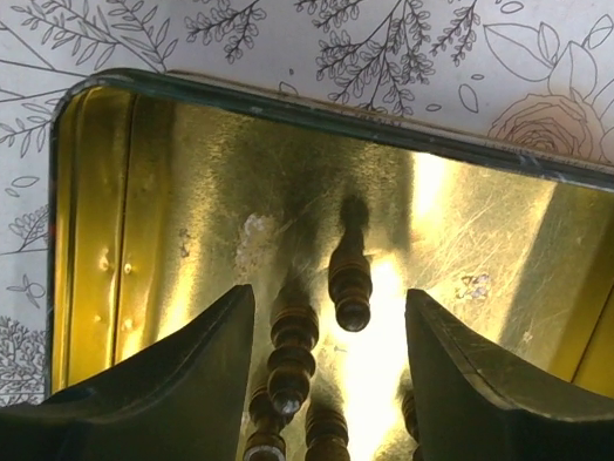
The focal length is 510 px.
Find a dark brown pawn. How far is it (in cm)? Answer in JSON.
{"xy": [297, 321], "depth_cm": 16.8}
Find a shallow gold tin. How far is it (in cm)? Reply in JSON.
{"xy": [597, 266], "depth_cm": 17.3}
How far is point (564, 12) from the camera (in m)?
0.15
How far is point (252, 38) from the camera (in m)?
0.15
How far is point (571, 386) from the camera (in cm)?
7.8
